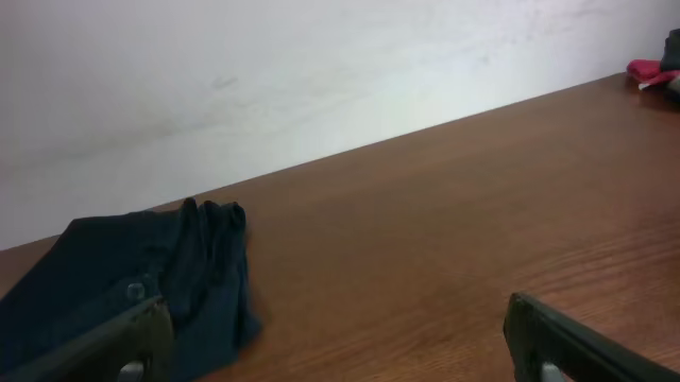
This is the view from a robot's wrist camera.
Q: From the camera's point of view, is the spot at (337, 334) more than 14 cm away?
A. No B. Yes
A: B
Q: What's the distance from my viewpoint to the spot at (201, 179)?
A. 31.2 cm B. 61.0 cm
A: B
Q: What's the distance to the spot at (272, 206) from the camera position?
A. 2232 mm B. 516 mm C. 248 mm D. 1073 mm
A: B
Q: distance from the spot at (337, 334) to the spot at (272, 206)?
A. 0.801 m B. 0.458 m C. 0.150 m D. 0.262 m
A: D
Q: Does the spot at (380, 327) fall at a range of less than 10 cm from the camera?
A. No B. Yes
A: A
